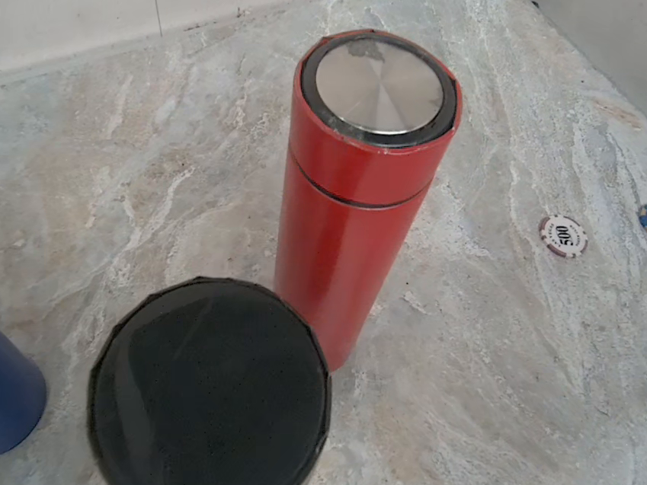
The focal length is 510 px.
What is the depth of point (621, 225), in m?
0.450
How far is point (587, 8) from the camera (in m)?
0.594
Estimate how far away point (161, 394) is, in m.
0.128
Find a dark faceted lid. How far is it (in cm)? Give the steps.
Location: (207, 380)
Endpoints: (89, 400), (329, 410)
Size in pixels = sqrt((329 - 89)^2 + (410 - 400)^2) = 240 px
Real size ≈ 6.0 cm
Distance = focal length * real size / size in pixels = 510 * 6.0 / 240 = 12.8 cm
